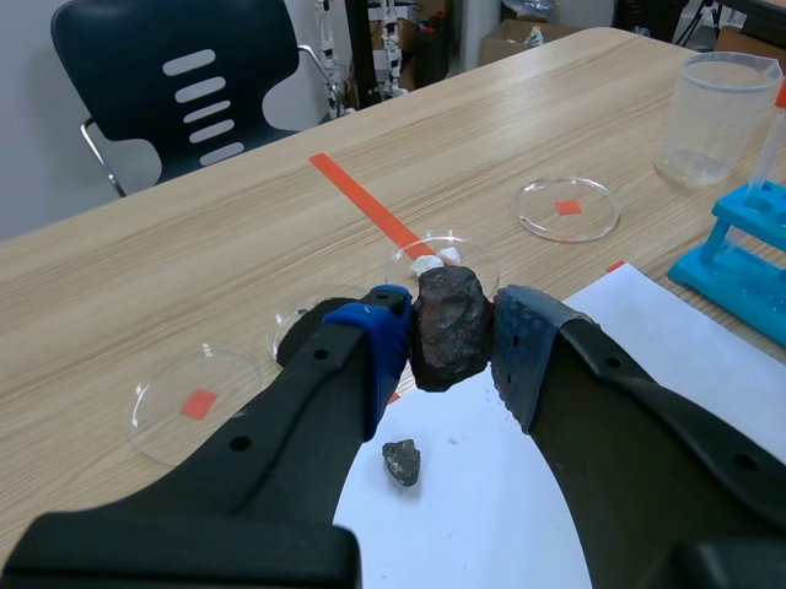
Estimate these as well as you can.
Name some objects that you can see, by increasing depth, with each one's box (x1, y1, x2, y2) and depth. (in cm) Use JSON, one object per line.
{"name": "white paper sheet", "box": [335, 265, 786, 589], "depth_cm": 26.1}
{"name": "small gray rock", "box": [382, 439, 420, 487], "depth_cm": 26.8}
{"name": "orange tape strip", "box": [181, 389, 217, 421], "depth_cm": 32.1}
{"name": "clear glass dish", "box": [130, 344, 263, 466], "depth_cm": 32.4}
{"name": "blue test tube rack", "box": [668, 182, 786, 346], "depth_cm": 33.8}
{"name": "clear plastic beaker", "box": [656, 53, 782, 184], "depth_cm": 38.7}
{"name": "clear glass dish", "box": [384, 234, 500, 298], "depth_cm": 40.2}
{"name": "clear glass dish", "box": [513, 177, 620, 243], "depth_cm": 43.2}
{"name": "orange tape strip", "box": [309, 153, 435, 260], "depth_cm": 44.4}
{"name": "black chair", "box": [52, 0, 340, 196], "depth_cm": 94.0}
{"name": "cardboard box", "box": [370, 18, 419, 54], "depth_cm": 196.8}
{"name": "cardboard box", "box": [480, 20, 581, 65], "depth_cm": 202.7}

